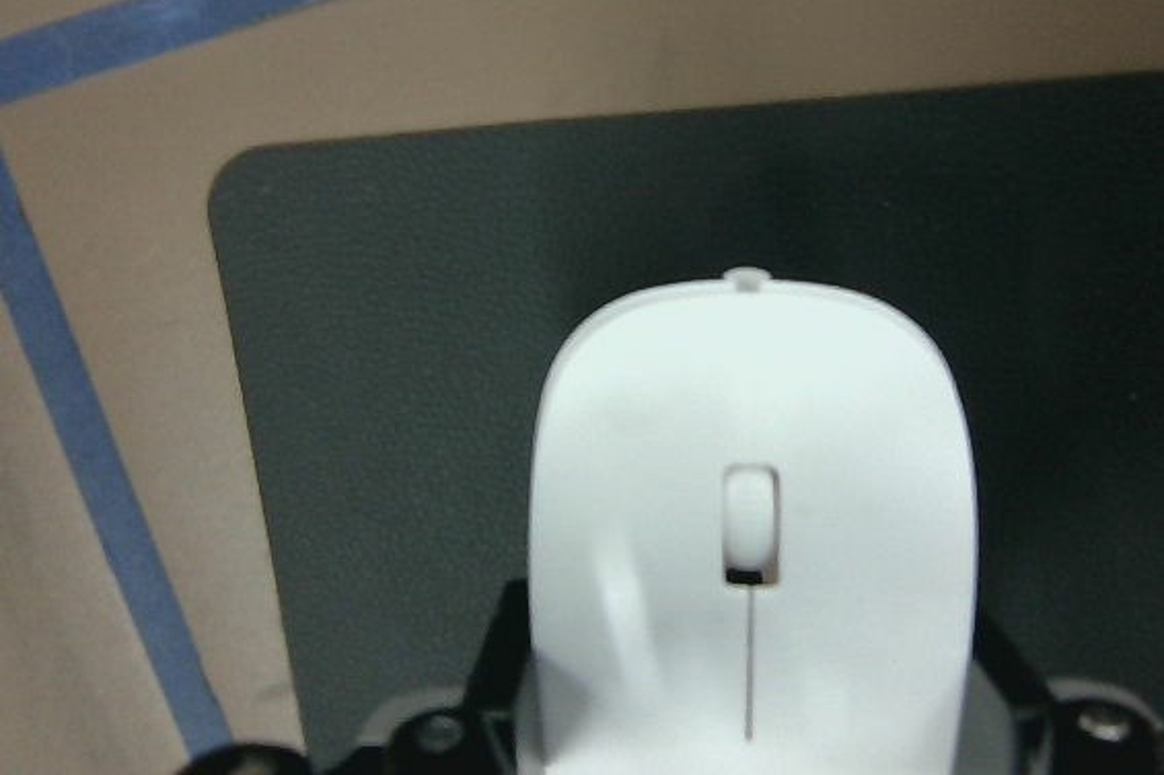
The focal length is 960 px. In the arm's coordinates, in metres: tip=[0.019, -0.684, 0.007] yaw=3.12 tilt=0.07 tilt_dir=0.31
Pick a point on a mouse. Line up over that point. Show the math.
Mouse: at (755, 512)
Spot straight below the gripper: (732, 625)
Error right in the image ≈ 0.003 m
Error up in the image ≈ 0.033 m
Image right, in the arm's axes = (cos(yaw), sin(yaw)) = (cos(3.12), sin(3.12)) = (-1.000, 0.022)
Image up, in the arm's axes = (-sin(yaw), cos(yaw)) = (-0.022, -1.000)
Move = error right × image right + error up × image up = 0.003 × (-1.000, 0.022) + 0.033 × (-0.022, -1.000) = (-0.004, -0.033) m
Goal = tip + move = (0.019, -0.684) + (-0.004, -0.033) = (0.015, -0.717) m
Length of the move = √((-0.004)² + (-0.033)²) = 0.033 m
Already lined up (within 0.02 m)? 0.033 ≥ 0.02, so no
